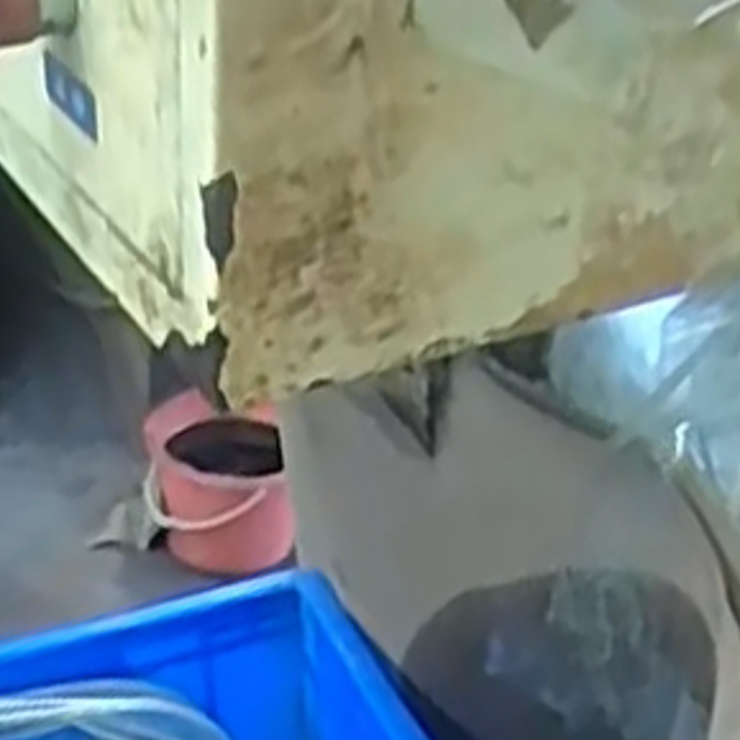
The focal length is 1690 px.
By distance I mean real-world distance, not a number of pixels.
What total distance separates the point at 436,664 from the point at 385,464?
0.09 meters

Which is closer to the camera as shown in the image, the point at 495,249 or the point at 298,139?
the point at 298,139

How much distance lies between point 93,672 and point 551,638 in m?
0.24

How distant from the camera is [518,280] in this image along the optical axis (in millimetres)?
490

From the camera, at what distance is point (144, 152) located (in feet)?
1.53

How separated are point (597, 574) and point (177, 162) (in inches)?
10.44

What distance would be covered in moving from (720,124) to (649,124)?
0.03m

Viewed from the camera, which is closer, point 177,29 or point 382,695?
point 177,29

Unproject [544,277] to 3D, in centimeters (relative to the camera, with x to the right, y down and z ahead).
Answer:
(5.0, -2.6, 49.4)

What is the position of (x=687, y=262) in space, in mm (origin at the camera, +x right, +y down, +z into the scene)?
(96, -32, 519)

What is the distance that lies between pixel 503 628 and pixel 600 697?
0.05 m

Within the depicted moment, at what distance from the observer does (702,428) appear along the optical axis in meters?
0.56

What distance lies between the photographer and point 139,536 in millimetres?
2198

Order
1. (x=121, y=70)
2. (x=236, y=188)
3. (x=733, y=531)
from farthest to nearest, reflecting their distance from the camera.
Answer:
1. (x=733, y=531)
2. (x=121, y=70)
3. (x=236, y=188)

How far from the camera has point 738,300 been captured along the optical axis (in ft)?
1.78

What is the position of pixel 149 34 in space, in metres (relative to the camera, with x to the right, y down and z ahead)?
(-0.058, -0.088, 0.447)

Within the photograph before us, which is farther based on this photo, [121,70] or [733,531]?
[733,531]

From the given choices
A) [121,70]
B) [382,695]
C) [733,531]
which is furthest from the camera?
[382,695]

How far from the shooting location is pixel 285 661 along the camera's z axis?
0.85 meters

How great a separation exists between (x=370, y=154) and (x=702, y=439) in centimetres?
18.5

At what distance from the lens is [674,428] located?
1.882 ft

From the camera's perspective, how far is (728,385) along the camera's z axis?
55.8 cm

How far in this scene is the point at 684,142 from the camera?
19.51 inches
